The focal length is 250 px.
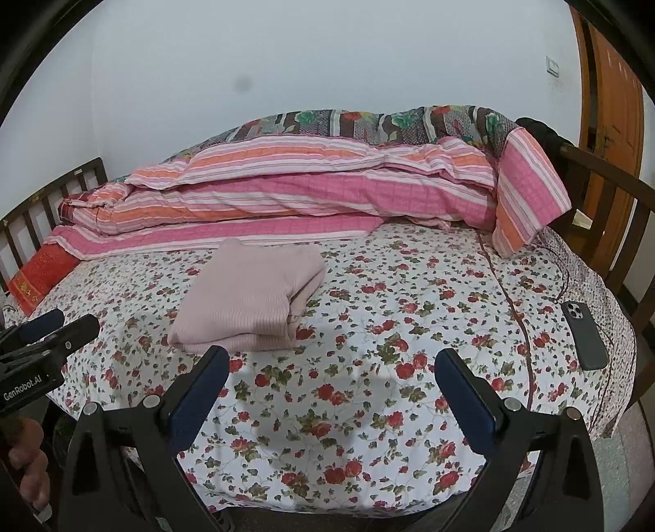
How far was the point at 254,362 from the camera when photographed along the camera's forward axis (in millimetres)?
293

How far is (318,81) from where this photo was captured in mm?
587

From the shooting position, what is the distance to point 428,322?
33.0 centimetres

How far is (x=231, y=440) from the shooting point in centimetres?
23.2

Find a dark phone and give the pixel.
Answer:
(583,334)

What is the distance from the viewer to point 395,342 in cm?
30.4

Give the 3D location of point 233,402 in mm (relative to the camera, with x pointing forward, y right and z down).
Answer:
(256, -115, 145)

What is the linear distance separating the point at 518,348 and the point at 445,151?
49.5 cm

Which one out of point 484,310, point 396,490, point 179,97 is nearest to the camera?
point 396,490

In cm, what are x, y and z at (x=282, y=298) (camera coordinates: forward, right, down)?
(29.6, -5.9, 2.3)

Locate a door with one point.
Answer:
(614, 122)

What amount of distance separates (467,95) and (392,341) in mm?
752

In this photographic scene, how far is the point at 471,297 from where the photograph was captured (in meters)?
0.371

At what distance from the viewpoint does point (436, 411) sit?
0.238 m

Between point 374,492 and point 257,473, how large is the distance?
12.9 cm

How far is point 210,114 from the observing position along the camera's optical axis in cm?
67.2

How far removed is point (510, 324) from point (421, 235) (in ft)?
1.038

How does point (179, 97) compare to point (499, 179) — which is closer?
point (499, 179)

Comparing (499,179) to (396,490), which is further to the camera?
(499,179)
